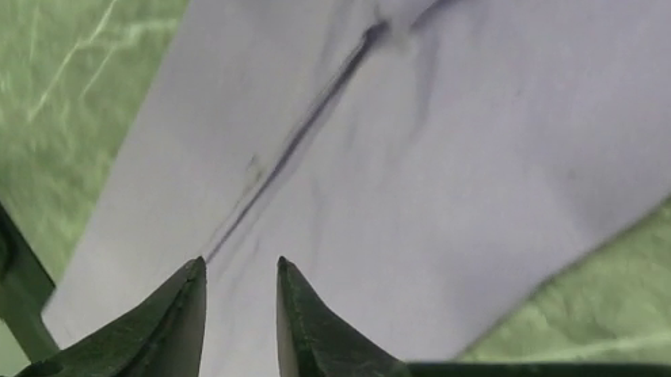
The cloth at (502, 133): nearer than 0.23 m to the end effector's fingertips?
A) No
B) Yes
B
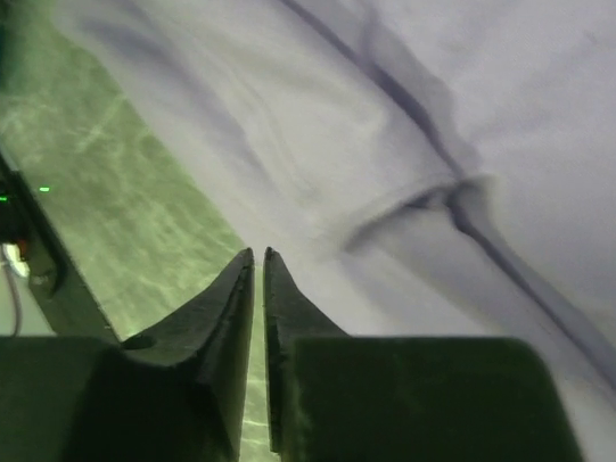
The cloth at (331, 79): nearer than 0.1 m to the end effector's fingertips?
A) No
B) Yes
B
